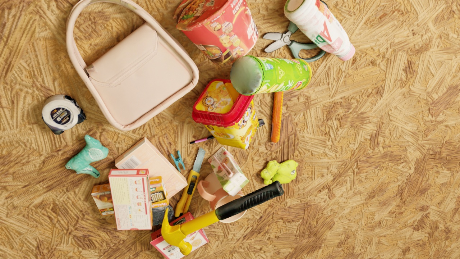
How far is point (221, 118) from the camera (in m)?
0.64
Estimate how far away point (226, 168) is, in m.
0.73
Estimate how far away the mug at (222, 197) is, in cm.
78.9
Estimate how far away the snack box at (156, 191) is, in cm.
73.3
